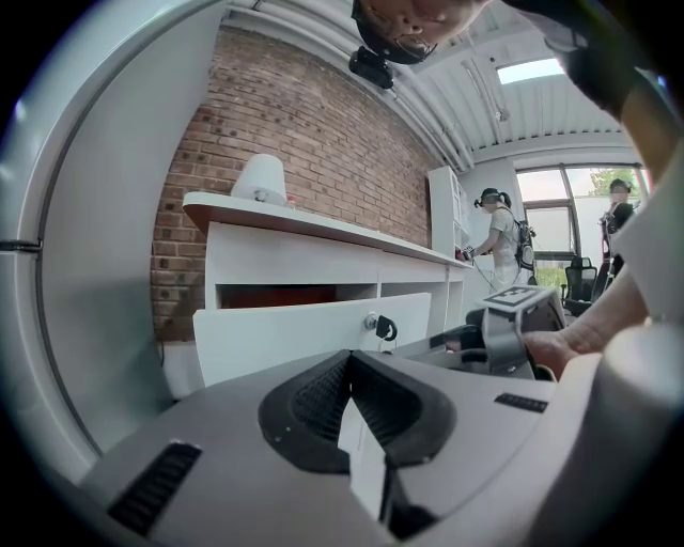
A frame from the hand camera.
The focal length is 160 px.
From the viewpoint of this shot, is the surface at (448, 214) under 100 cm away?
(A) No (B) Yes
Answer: A
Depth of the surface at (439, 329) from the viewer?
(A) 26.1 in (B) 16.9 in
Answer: A
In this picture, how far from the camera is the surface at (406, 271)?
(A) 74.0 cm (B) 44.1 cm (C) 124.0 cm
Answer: B
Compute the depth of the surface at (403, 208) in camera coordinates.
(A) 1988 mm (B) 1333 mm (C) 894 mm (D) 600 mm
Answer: B
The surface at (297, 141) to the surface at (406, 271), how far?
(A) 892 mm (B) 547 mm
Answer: A
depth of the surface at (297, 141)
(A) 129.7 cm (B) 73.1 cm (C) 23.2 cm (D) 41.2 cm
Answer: B
